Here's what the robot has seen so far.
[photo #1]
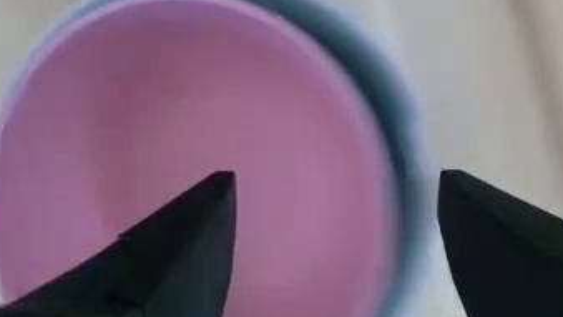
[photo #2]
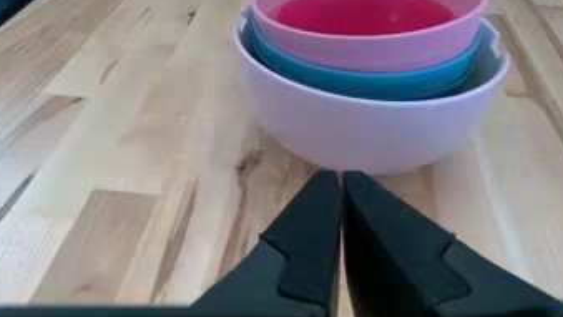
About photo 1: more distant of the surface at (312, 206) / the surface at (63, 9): The surface at (63, 9)
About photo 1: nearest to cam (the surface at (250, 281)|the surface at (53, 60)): The surface at (53, 60)
